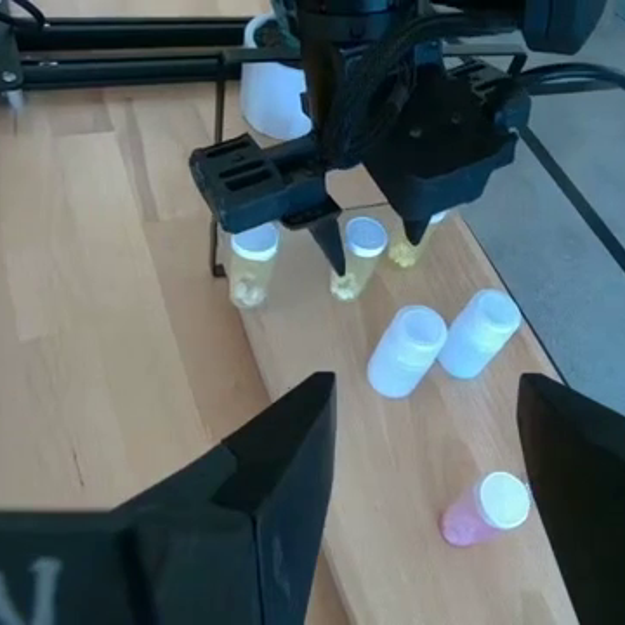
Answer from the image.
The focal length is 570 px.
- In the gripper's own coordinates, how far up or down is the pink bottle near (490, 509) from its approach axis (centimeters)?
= down 12.8
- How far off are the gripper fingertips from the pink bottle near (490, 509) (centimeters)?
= 18.2
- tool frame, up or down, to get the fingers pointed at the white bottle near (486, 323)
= down
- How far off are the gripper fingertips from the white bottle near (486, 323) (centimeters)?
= 23.2
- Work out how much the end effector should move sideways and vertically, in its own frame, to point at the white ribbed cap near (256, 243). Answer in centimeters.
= left 7.7, then down 2.3
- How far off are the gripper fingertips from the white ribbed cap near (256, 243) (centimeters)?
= 23.2
